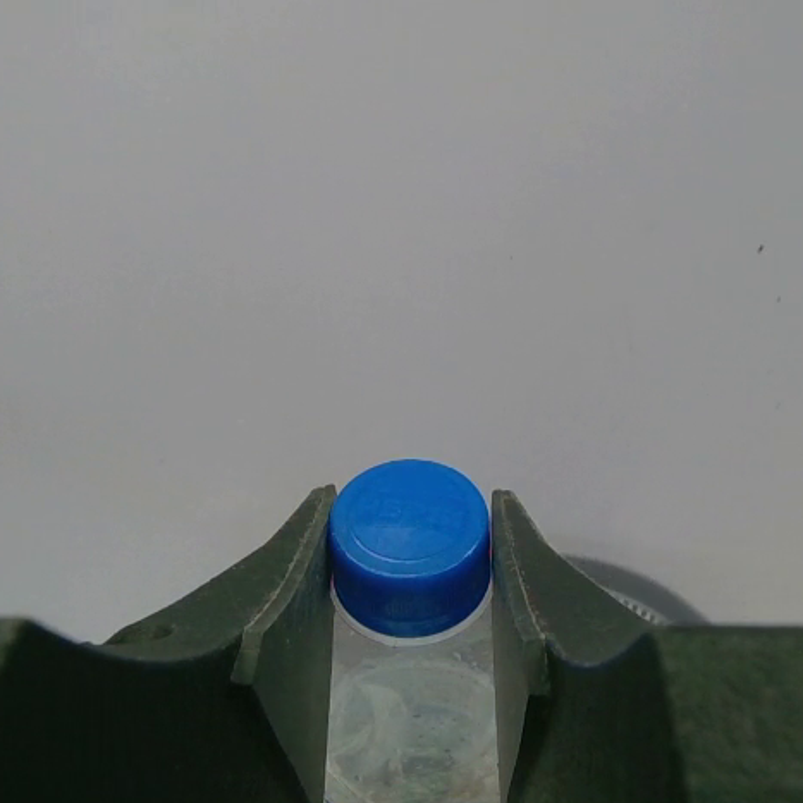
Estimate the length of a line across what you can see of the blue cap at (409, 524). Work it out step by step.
Actual size ≈ 3.3 cm
Edge pixels: (409, 459), (409, 638)
Apparent size = 638 − 459 = 179 px
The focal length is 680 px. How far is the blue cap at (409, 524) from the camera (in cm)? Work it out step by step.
Distance = focal length × actual size ÷ apparent size = 680 × 3.3 ÷ 179 = 12.5 cm
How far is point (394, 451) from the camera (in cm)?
42.9
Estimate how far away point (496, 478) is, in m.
0.43
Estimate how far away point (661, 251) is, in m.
0.36
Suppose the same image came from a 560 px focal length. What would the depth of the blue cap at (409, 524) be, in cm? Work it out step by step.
Distance = focal length × actual size ÷ apparent size = 560 × 3.3 ÷ 179 = 10.3 cm
